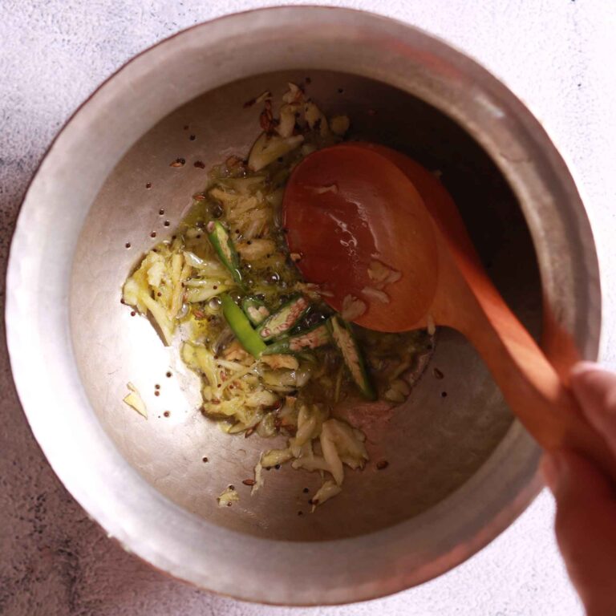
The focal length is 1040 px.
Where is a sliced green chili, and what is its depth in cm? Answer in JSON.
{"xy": [351, 354], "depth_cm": 40.1}
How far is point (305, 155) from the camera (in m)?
0.397
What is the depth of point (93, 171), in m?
0.333
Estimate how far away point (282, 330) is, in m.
0.403
